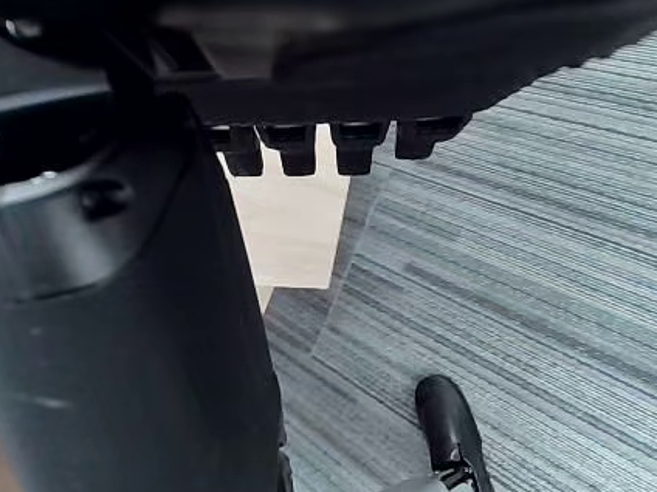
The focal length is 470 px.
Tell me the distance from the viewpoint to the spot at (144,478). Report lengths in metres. Around 0.056 m.
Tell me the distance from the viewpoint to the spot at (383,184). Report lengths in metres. Around 0.709 m.
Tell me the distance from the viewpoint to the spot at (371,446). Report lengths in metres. Around 0.678 m.
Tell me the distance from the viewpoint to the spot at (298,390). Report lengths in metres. Around 0.753 m.
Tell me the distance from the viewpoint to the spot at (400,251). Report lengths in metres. Around 0.685 m.
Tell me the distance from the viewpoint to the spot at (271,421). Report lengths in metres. Around 0.073 m.
